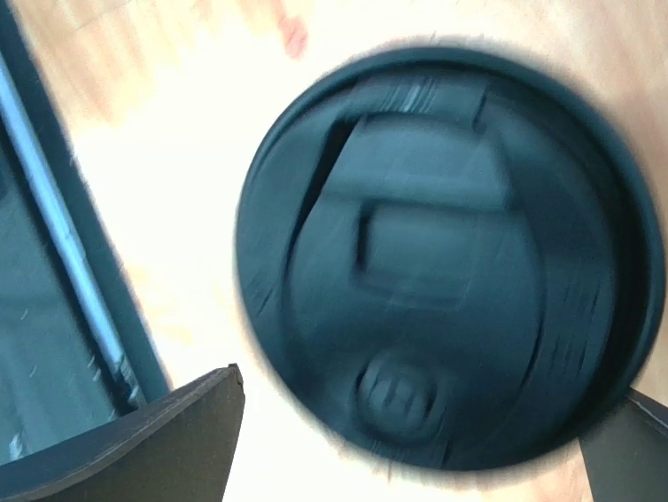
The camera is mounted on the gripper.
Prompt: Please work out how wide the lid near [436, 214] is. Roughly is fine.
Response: About 7 centimetres

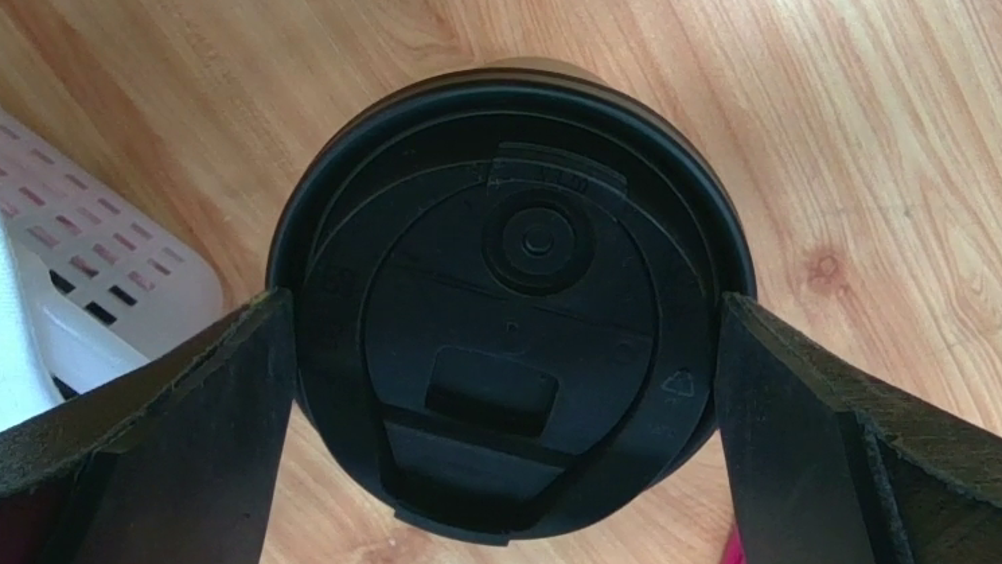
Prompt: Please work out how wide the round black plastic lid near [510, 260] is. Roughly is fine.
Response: About 8 centimetres

